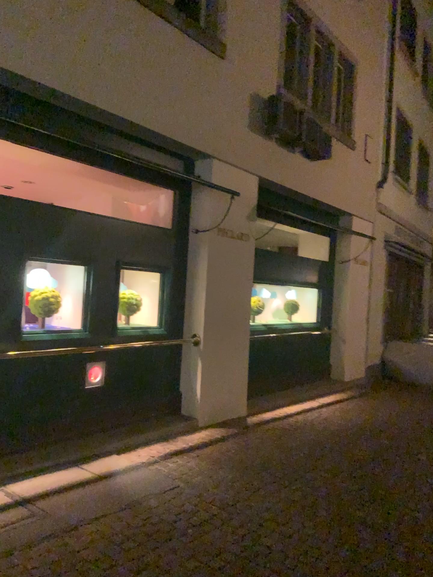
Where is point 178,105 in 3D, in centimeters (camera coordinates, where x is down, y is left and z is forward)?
(-181, 38, 493)

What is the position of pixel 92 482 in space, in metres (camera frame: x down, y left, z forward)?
(1.55, 0.95, 3.73)

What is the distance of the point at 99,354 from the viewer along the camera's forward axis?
473 centimetres

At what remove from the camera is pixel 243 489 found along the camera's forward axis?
3.92 meters

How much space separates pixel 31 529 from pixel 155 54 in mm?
4202

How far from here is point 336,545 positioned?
3148 millimetres

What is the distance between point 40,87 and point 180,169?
1.45 meters

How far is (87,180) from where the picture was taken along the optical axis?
479cm

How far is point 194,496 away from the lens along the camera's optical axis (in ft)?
12.1

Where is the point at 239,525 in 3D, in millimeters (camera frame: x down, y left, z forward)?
(1674, -161, 3314)

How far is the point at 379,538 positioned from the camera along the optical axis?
3.31 meters

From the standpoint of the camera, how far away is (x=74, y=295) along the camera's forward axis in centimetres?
472

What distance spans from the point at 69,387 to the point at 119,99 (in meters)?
2.70

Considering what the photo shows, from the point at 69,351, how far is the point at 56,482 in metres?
1.19

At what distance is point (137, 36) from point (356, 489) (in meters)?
4.56

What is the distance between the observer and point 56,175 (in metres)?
4.43

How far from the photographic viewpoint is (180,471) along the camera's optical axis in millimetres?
4156

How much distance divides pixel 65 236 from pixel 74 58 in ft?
4.93
